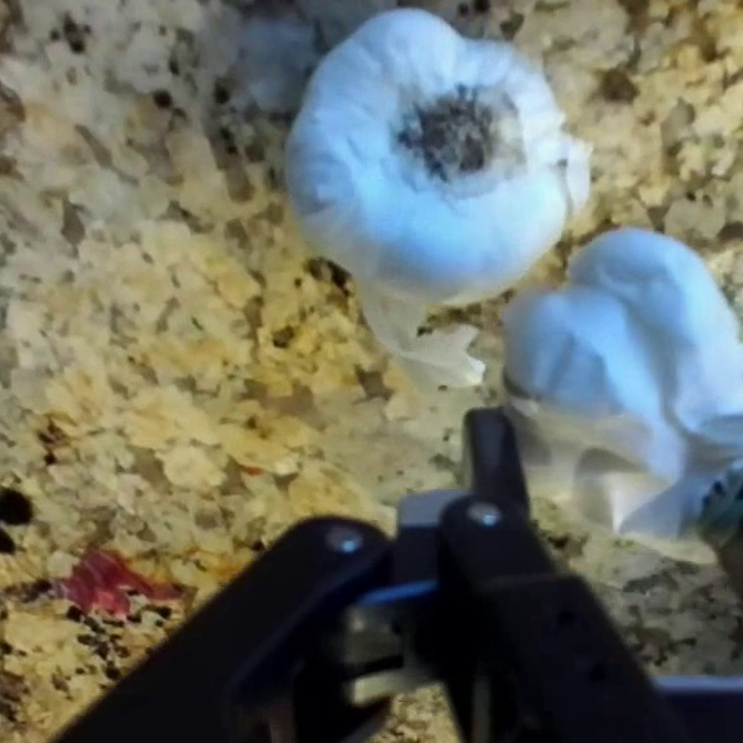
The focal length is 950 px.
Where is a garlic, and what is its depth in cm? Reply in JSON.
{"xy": [434, 155], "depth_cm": 18.6}
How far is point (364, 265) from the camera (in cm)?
18.9
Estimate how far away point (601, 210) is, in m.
0.229
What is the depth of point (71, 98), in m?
0.228
